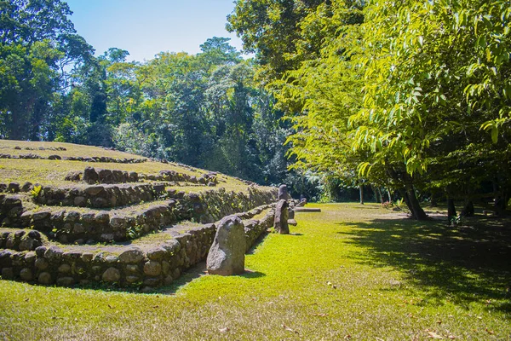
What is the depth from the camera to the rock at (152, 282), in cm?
701.2
